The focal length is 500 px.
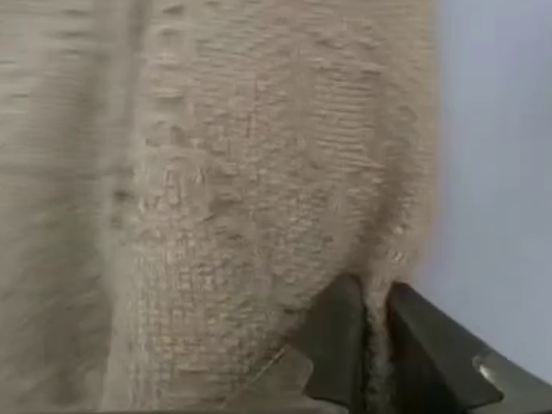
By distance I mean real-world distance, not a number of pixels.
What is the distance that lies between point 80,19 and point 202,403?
7.7 centimetres

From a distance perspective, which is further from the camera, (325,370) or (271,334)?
(271,334)

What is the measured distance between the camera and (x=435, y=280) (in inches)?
3.71

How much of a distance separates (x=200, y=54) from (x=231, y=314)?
0.167ft

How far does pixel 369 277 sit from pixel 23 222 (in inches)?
2.60

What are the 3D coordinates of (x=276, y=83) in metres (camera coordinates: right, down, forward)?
(0.000, -0.024, 0.100)

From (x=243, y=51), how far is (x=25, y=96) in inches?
1.65

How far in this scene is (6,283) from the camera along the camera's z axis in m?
0.096

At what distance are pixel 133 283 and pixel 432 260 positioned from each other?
0.188 ft

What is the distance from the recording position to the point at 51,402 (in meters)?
0.095

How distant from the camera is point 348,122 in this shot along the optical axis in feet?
0.327

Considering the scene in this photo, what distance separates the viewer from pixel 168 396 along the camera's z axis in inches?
3.63

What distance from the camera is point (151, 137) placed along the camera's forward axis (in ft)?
0.319

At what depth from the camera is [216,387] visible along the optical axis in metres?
0.093

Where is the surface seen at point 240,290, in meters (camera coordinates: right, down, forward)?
(-0.006, 0.016, 0.096)

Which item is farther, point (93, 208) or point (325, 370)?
point (93, 208)

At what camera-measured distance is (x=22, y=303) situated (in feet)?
0.316

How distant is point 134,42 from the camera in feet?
0.332

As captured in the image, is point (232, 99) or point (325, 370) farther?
point (232, 99)

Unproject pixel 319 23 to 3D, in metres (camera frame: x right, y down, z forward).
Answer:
(0.009, -0.037, 0.101)
